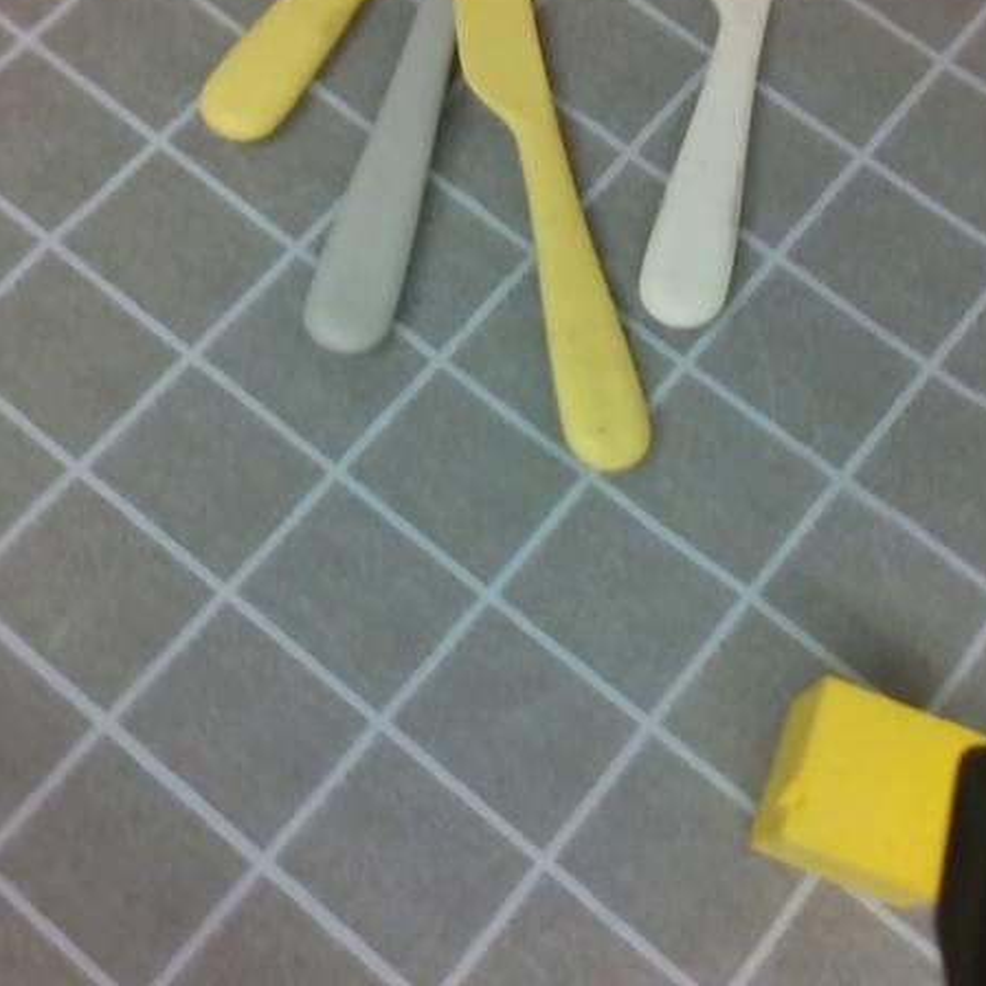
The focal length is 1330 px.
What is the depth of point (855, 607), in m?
0.32
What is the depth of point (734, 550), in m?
0.32
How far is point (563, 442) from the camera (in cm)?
32.9
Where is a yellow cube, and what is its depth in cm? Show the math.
Position in the image: (864, 791)
Opposite edges: (833, 880), (900, 706)
Size in the image = √((900 - 833)² + (880 - 706)²) = 186 px
Real size ≈ 4.0 cm
Depth = focal length × real size / size in the image = 1330 × 4.0 / 186 = 28.6 cm
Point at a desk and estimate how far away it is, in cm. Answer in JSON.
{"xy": [150, 589], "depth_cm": 31.3}
